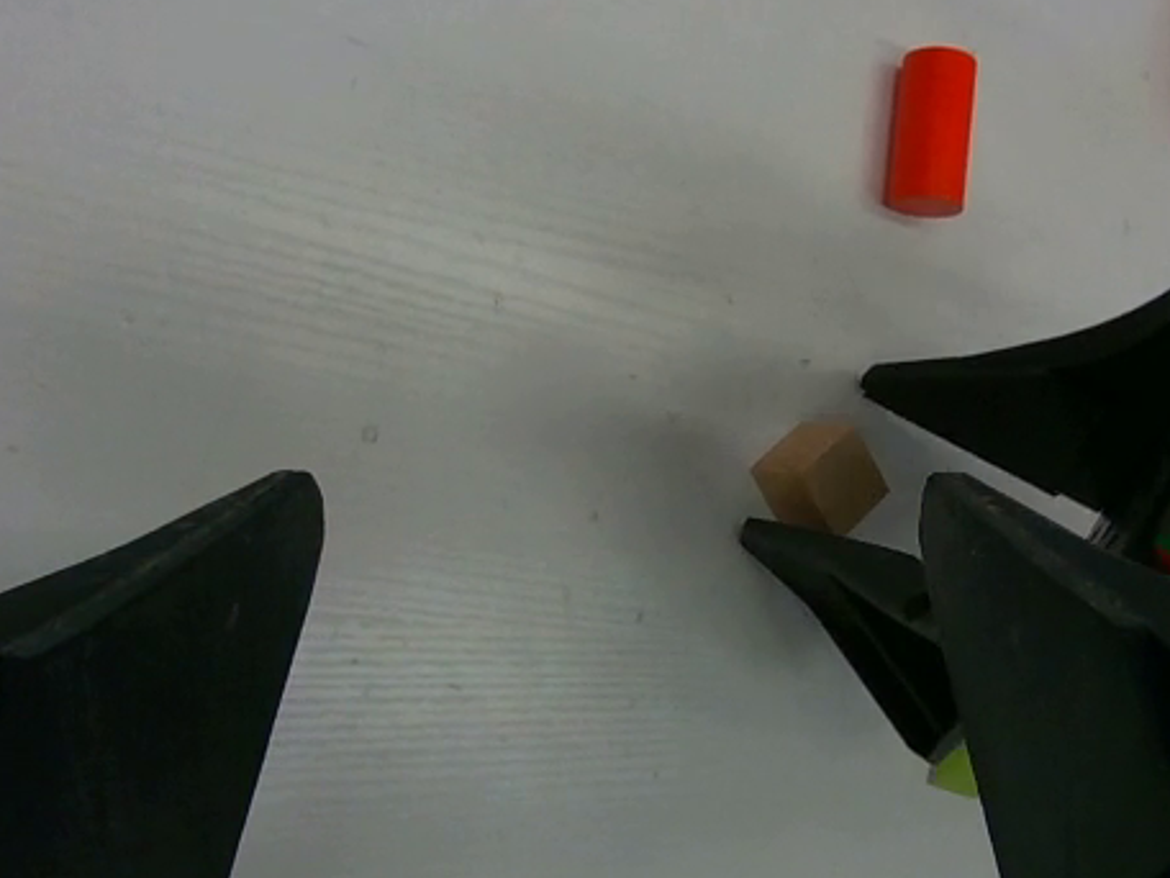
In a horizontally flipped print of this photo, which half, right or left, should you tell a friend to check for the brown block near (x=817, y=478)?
left
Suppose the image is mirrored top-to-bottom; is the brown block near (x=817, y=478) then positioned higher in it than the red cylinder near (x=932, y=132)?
yes
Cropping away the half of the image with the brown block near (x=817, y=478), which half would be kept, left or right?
left
